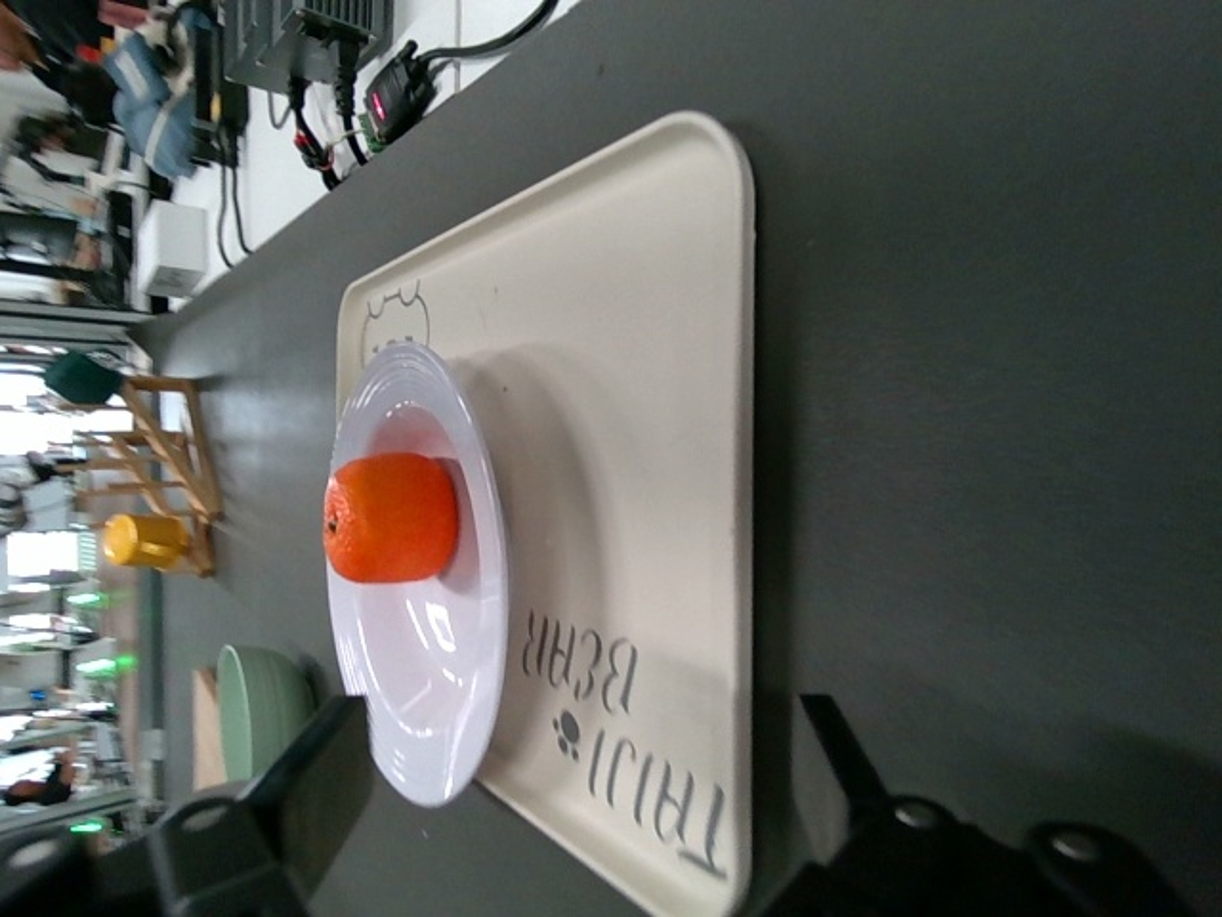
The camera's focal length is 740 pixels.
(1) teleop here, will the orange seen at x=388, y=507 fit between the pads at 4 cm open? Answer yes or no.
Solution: No
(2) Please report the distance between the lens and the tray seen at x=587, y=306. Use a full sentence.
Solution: In camera coordinates, the tray seen at x=587, y=306 has a depth of 29.3 cm.
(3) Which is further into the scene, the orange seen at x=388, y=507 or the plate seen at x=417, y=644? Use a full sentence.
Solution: Of the orange seen at x=388, y=507 and the plate seen at x=417, y=644, the more remote from the camera is the plate.
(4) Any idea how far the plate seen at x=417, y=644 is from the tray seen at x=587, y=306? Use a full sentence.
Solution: In the real scene, the plate seen at x=417, y=644 and the tray seen at x=587, y=306 are separated by 23.3 cm, point to point.
